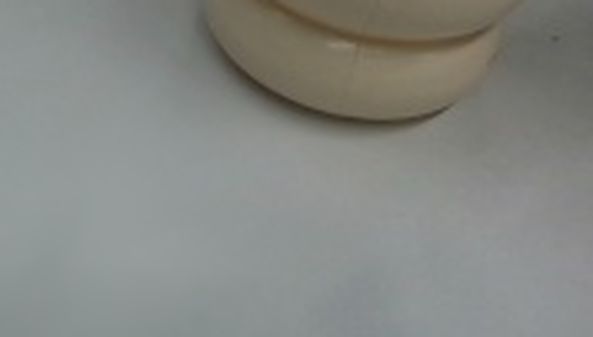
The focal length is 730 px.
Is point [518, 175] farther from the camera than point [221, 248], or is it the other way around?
Point [518, 175].
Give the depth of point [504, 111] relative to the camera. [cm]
26.4 centimetres.
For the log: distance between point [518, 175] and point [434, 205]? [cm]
3.5 centimetres.
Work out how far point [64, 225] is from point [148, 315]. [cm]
3.4 centimetres.
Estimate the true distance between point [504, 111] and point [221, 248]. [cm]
12.1 centimetres.
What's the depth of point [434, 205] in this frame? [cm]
22.5 centimetres.
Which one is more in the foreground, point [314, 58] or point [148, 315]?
Point [148, 315].
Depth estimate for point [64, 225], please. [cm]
18.8 centimetres.
